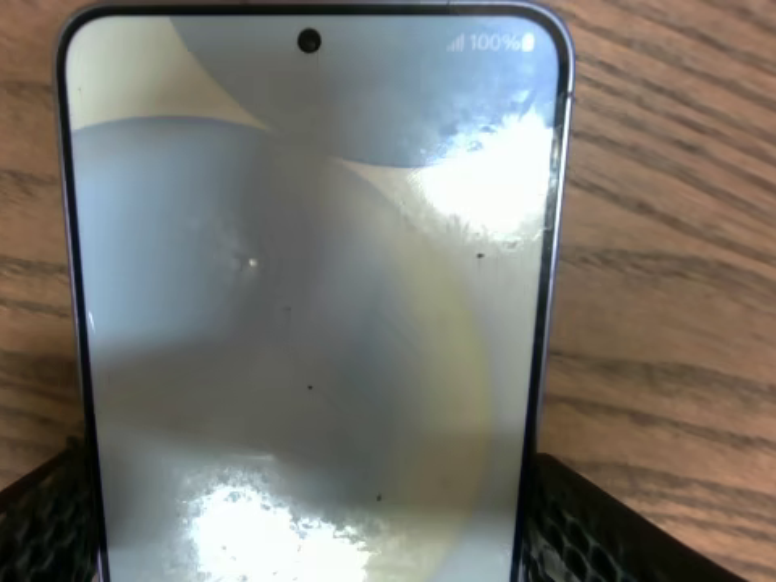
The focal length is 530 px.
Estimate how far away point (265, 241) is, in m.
0.079
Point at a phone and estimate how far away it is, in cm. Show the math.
Location: (314, 146)
Edges: (73, 291), (550, 291)
Apparent size = 550 − 73 = 477 px
True size ≈ 7.5 cm
Distance from the camera = focal length × true size / apparent size = 530 × 7.5 / 477 = 8.3 cm
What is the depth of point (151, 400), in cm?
8.4
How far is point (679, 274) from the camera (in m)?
0.090
